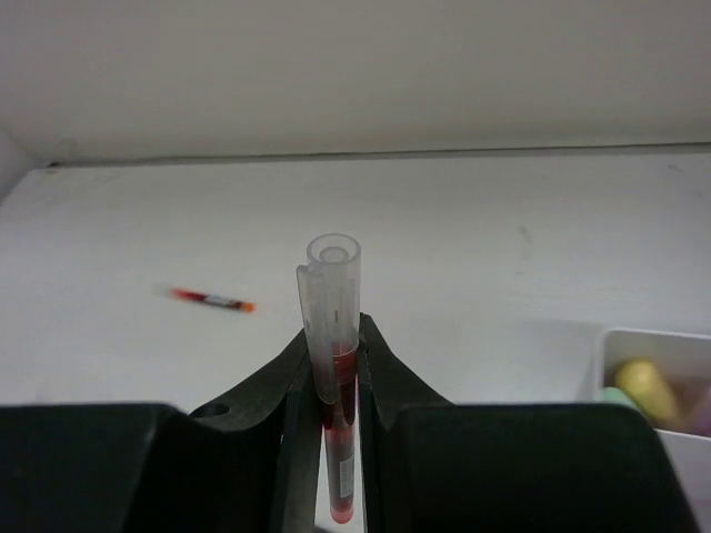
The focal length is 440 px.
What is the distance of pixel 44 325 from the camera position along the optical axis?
1.777ft

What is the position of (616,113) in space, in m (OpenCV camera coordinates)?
(0.288, -0.174, 0.485)

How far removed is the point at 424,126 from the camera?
0.556 metres

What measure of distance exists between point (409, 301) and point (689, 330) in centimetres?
24.1

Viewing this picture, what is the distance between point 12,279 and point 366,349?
27.54 inches

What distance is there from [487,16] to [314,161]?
0.279m

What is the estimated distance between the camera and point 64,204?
692 millimetres

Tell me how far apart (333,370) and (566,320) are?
0.340 meters

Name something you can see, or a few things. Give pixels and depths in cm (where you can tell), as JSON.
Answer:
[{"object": "yellow marker", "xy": [647, 385], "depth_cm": 25.2}, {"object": "clear cap", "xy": [333, 317]}]

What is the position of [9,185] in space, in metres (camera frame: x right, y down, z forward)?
(-0.626, -0.150, 0.780)

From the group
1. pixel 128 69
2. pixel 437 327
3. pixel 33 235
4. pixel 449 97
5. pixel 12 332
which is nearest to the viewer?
pixel 437 327

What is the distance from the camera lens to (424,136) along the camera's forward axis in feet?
1.868

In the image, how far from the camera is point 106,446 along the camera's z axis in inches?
1.26

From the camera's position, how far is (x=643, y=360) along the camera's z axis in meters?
0.254

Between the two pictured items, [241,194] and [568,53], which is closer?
[568,53]

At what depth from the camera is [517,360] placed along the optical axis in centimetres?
38.4

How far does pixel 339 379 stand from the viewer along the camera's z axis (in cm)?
11.7

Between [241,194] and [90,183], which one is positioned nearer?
[241,194]
